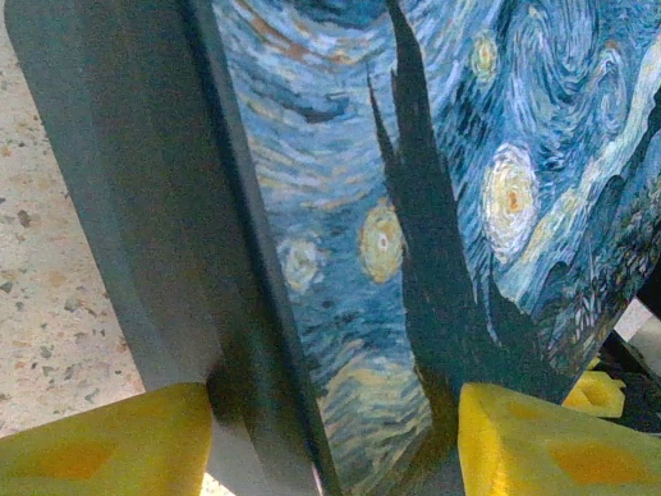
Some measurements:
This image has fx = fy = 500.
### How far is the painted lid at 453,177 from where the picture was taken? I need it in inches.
3.3 in

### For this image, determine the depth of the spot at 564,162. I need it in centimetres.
11.3 cm

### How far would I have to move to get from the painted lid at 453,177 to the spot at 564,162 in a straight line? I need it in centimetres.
4.5 cm

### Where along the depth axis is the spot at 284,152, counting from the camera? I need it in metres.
0.060 m

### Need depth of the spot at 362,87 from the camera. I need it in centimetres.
6.7 cm

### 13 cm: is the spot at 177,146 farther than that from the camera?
no

